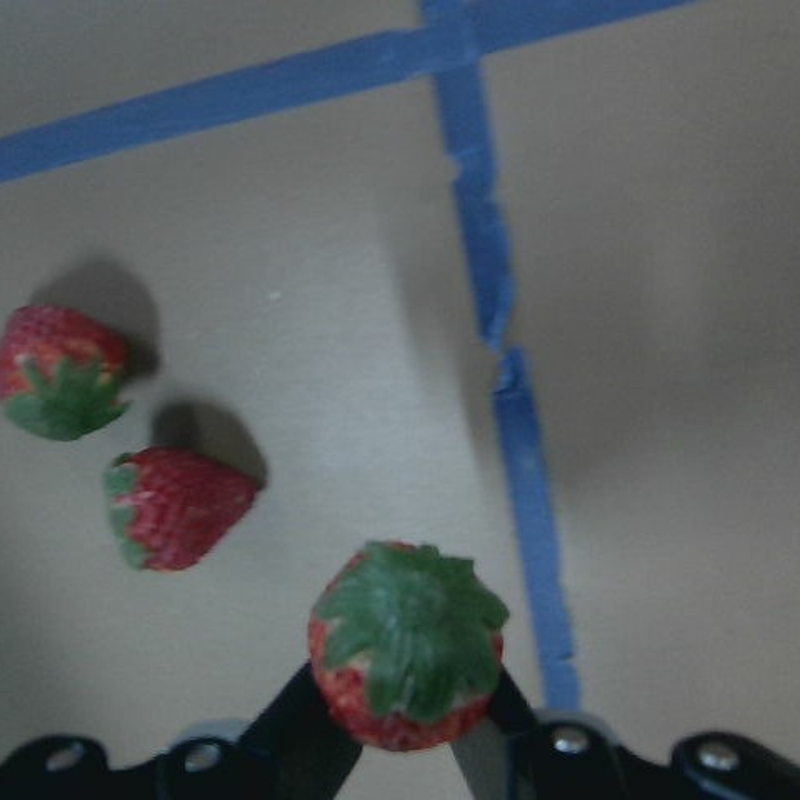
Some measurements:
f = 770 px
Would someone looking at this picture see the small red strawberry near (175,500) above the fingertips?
yes
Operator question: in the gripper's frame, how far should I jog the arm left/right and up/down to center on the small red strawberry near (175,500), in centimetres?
left 5.2 centimetres, then up 3.2 centimetres
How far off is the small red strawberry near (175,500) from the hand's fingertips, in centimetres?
approximately 6.6 centimetres
